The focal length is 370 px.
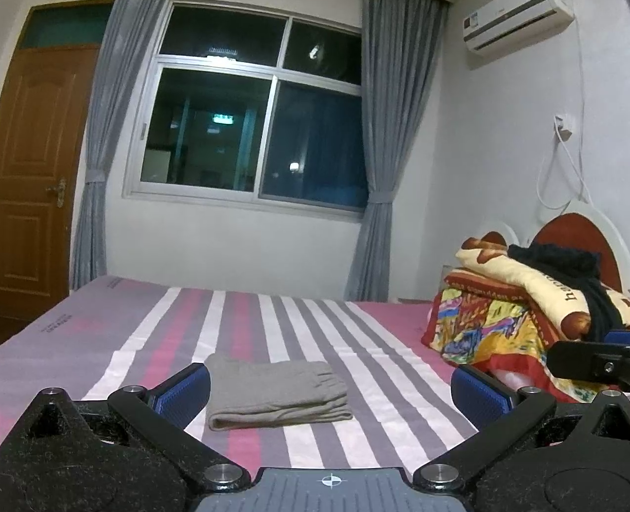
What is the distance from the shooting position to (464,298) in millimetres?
1194

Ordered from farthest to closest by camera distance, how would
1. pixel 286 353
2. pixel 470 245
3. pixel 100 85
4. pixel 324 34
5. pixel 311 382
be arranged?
pixel 324 34
pixel 100 85
pixel 470 245
pixel 286 353
pixel 311 382

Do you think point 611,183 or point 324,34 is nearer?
point 611,183

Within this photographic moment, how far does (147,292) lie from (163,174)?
101.7 cm

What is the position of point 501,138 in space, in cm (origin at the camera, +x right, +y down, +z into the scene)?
(103.2, -67.6, 178.8)

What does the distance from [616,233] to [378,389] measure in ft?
3.447

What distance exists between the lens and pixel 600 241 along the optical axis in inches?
41.86

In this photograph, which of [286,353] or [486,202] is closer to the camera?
[286,353]

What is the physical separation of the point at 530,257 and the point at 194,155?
1.939 metres

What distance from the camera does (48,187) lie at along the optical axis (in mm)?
1763

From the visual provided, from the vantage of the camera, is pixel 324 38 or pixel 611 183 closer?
pixel 611 183

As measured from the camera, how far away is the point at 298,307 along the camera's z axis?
149.6 cm

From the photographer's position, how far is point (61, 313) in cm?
93.7

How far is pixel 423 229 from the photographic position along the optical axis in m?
2.564

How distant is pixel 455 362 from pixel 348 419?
511 millimetres

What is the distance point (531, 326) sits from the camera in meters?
0.867

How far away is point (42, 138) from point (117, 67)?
0.625m

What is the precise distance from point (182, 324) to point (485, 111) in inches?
78.86

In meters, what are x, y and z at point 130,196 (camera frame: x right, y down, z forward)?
(-1.106, -0.366, 1.983)

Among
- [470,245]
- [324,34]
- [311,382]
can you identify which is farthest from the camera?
[324,34]

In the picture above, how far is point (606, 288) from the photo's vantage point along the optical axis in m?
0.880

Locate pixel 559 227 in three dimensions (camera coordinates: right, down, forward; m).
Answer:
(1.005, -0.132, 1.268)

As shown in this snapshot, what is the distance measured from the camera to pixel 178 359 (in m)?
0.834
